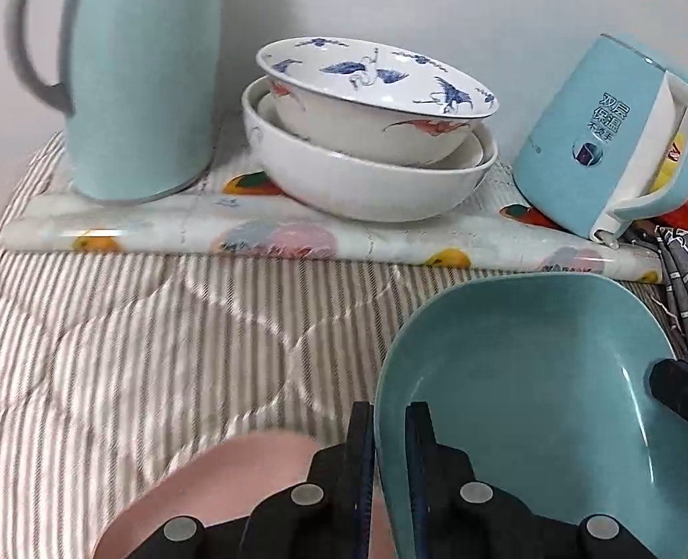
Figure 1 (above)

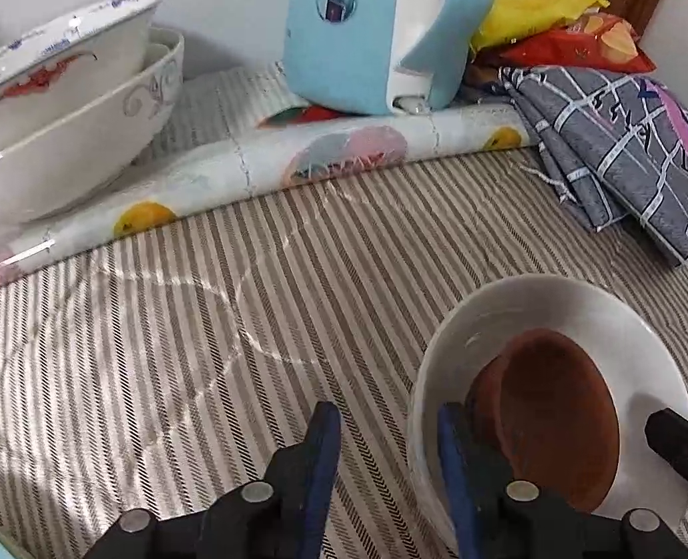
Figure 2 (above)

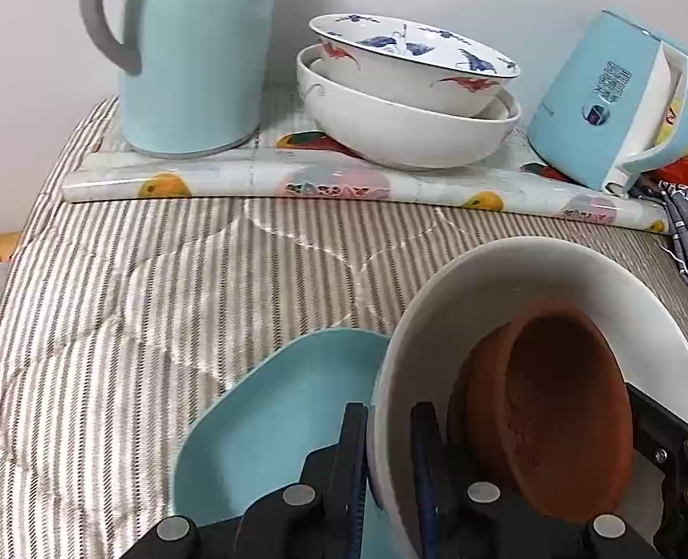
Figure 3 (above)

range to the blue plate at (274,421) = 18 centimeters
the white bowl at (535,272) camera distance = 13 centimeters
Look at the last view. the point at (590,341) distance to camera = 12 centimeters
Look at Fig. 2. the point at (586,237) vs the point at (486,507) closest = the point at (486,507)
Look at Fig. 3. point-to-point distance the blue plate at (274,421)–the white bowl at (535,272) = 13 centimeters
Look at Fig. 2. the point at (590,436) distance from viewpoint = 13 centimeters
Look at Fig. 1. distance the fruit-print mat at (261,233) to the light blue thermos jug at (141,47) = 15 centimeters
